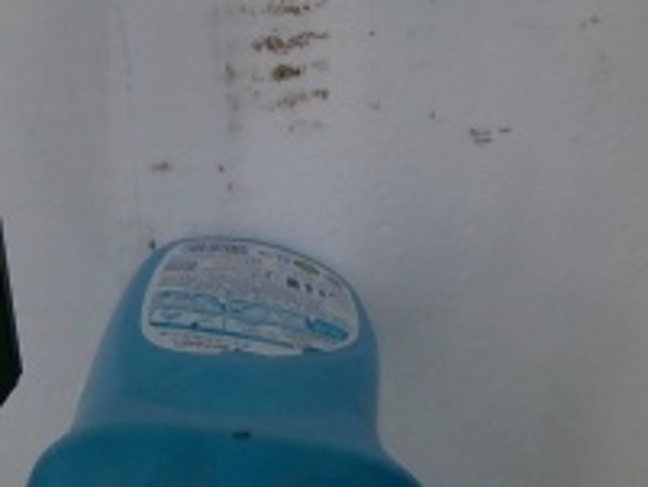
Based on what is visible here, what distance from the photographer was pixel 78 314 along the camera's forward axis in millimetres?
285

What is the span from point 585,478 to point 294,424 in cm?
22.5

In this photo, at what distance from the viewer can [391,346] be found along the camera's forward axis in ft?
0.979

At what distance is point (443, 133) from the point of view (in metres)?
0.278

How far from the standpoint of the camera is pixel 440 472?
12.36 inches

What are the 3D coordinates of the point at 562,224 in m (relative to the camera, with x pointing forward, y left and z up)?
(0.291, -0.097, 0.008)

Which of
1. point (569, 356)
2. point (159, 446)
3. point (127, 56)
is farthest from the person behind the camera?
point (569, 356)

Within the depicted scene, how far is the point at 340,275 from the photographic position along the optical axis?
28.3cm

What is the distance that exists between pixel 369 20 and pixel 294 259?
0.313 feet

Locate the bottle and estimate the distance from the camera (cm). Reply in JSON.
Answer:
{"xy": [236, 453], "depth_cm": 12.5}

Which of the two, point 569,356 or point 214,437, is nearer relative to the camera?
point 214,437

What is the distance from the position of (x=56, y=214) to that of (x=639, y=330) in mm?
247

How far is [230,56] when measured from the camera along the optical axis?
26.5cm

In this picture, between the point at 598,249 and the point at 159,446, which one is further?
the point at 598,249

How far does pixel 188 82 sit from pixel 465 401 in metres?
0.177

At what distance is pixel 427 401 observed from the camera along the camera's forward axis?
0.305m

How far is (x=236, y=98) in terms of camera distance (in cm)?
26.9

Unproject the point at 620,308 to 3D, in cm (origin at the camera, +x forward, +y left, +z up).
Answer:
(30.2, -12.4, -2.7)
